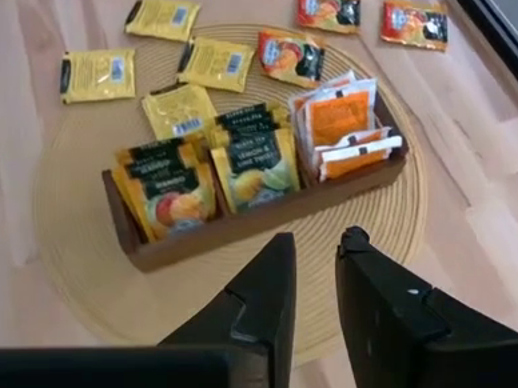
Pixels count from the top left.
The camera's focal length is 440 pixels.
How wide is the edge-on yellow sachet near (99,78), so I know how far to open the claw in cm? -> 7.6 cm wide.
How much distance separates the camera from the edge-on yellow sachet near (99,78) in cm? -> The camera is 45.3 cm from the edge-on yellow sachet near (99,78).
